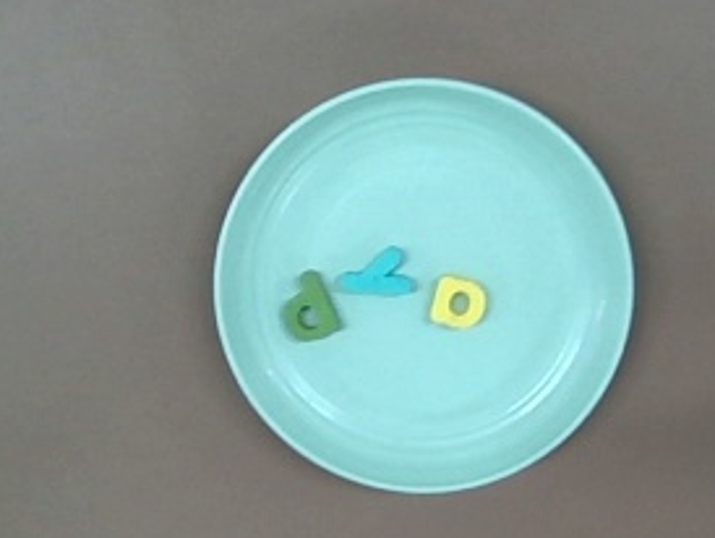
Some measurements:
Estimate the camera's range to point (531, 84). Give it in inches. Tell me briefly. The distance between the lens and point (531, 84) is 19.1 inches.
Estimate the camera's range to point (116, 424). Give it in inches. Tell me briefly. The distance between the lens and point (116, 424) is 20.9 inches.
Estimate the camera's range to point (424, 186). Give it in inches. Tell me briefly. The distance between the lens and point (424, 186) is 19.4 inches.
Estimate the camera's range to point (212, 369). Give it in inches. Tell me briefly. The distance between the lens and point (212, 369) is 20.5 inches.
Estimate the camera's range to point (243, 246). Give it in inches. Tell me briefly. The distance between the lens and point (243, 246) is 19.4 inches.
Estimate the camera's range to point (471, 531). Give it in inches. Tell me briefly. The distance between the lens and point (471, 531) is 20.6 inches.
